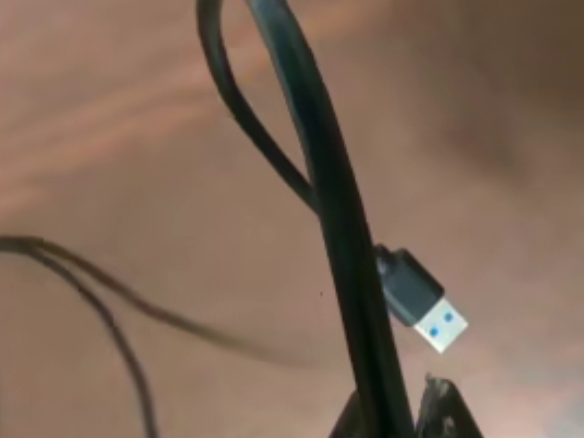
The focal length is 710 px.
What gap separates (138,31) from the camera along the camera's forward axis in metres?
0.364

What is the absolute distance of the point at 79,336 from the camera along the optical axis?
0.358 metres

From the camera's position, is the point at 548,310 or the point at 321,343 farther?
the point at 321,343

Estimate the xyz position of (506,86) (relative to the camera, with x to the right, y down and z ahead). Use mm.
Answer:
(89, -55, 284)

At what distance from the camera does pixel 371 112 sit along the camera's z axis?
0.307 m

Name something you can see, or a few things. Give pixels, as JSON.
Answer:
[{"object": "long black strand", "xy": [327, 151]}]

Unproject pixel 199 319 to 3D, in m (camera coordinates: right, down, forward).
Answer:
(-0.041, 0.045, 0.332)

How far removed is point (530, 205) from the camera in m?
0.275

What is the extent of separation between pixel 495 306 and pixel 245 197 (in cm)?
12.3

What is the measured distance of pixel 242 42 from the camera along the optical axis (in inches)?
13.29

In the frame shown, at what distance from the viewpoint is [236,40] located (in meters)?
0.339

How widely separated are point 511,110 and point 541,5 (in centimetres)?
4.6

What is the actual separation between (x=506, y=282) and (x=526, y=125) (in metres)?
0.064

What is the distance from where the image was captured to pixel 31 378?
36.7 centimetres

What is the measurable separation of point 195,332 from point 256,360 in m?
0.033

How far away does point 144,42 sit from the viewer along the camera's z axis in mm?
361

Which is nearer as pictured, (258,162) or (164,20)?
(258,162)

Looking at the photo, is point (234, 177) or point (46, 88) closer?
point (234, 177)
